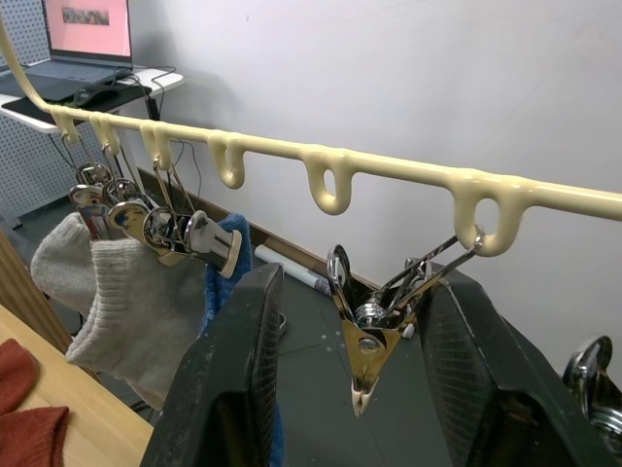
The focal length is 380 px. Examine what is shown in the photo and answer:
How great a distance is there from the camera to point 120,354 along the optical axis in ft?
0.62

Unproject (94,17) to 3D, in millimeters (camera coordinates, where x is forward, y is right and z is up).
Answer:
(1076, -633, 617)

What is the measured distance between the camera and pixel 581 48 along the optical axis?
627mm

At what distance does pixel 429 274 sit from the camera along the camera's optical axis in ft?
0.29

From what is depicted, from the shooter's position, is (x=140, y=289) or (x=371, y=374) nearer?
(x=371, y=374)

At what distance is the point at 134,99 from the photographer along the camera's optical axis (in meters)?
0.95

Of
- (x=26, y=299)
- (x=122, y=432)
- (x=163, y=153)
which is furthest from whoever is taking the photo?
(x=26, y=299)

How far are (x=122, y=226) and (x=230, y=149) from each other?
6.8 cm

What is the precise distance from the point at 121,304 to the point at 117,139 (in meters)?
0.07

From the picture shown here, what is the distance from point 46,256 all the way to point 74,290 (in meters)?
0.02

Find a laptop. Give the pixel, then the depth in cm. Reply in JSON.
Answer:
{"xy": [88, 23], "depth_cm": 109.9}

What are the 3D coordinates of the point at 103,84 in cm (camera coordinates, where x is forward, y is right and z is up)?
(99.9, -56.2, 39.2)

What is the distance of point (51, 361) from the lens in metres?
0.33

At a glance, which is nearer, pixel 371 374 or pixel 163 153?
pixel 371 374

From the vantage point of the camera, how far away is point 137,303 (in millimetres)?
176

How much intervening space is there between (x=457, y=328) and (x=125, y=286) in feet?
0.49

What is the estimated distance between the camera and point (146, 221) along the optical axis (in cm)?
15.1

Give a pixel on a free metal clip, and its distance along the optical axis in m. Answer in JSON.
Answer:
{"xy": [362, 332], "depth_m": 0.095}

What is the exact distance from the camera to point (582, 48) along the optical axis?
0.63m
